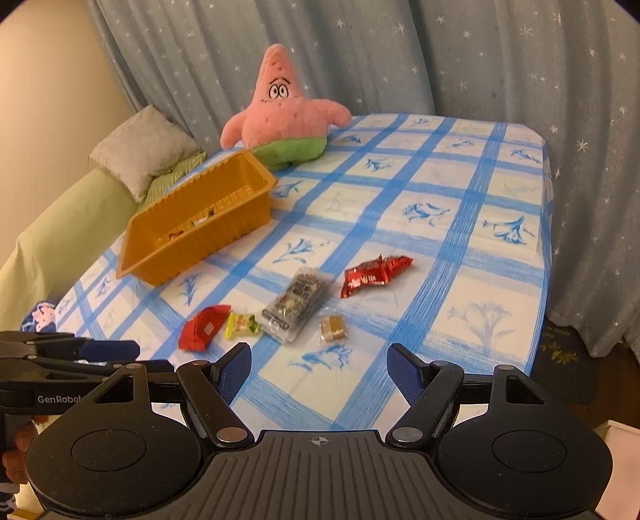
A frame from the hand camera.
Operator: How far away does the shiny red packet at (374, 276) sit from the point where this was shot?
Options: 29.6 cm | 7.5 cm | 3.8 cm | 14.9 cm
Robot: 29.6 cm
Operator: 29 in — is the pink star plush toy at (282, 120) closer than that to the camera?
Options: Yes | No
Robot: Yes
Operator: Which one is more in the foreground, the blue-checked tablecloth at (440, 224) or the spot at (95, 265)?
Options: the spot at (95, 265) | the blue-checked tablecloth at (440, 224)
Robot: the blue-checked tablecloth at (440, 224)
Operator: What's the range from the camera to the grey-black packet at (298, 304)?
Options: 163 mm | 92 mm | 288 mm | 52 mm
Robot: 288 mm
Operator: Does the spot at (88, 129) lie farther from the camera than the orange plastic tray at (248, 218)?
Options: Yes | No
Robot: Yes
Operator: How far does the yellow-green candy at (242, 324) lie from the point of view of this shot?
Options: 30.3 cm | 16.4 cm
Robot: 30.3 cm
